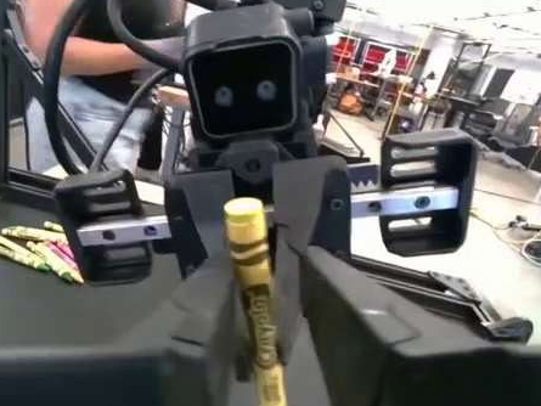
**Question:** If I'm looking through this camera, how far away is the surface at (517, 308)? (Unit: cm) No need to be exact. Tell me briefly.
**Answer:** The camera is 256 cm from the surface at (517, 308).

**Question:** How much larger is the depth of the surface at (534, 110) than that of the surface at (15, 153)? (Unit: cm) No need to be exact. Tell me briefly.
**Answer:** Roughly 432 cm farther from the camera.

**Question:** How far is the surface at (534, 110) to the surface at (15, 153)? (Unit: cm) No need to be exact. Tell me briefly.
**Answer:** Just about 562 cm.

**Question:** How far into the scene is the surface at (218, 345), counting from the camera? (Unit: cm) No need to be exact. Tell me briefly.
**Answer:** Its depth is about 7 cm.

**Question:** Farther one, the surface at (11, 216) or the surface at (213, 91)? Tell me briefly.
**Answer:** The surface at (11, 216) is more distant.

